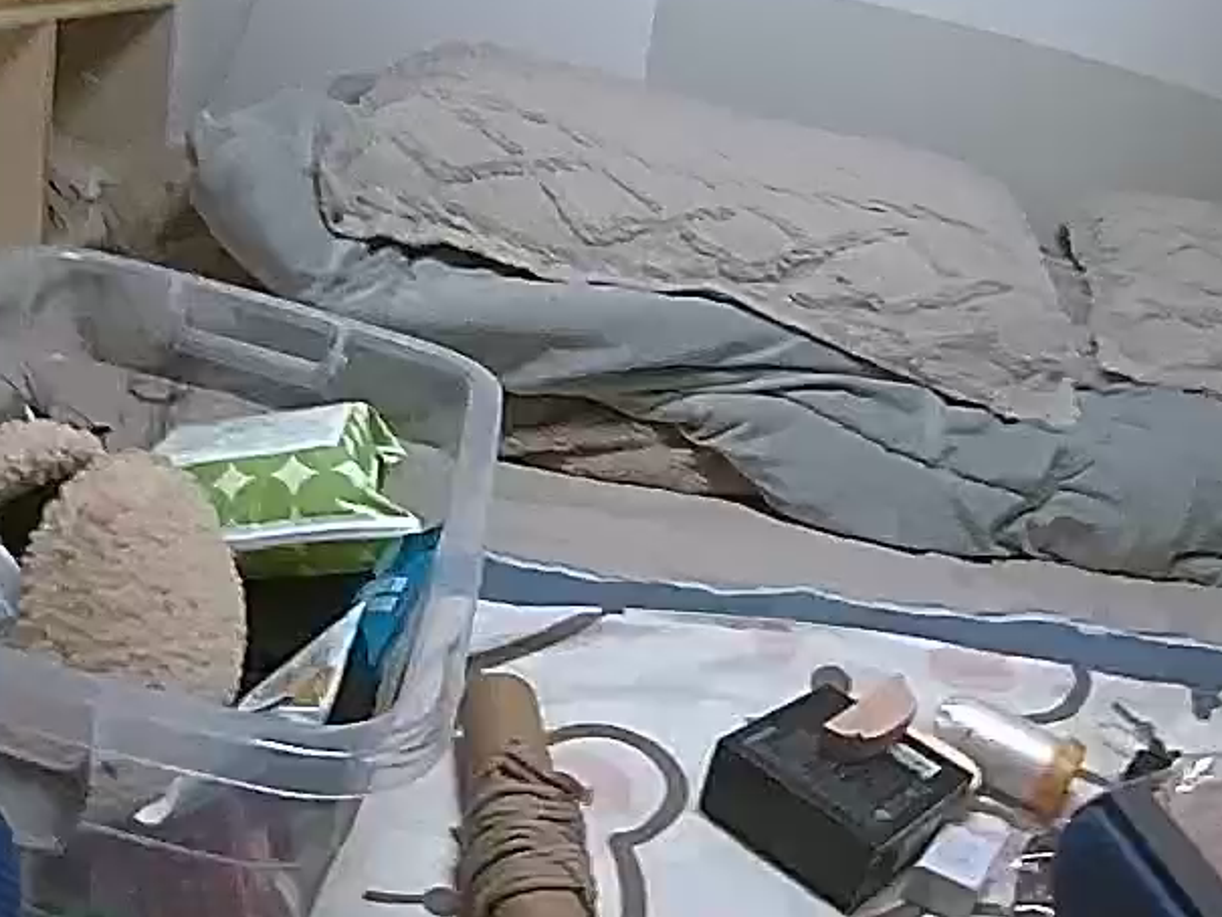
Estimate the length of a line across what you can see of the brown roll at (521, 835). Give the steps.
Physical size ≈ 5.9 cm
Edge pixels: (455, 835), (590, 835)
Apparent size = 590 - 455 = 135 px
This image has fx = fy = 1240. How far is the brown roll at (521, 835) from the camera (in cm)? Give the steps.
Distance from the camera = focal length · physical size / apparent size = 1240 · 5.9 / 135 = 54.2 cm
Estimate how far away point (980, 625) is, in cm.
80.8
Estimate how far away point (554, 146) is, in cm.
106.4
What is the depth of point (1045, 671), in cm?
72.5
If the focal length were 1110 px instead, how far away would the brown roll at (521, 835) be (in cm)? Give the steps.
Distance from the camera = focal length · physical size / apparent size = 1110 · 5.9 / 135 = 48.5 cm
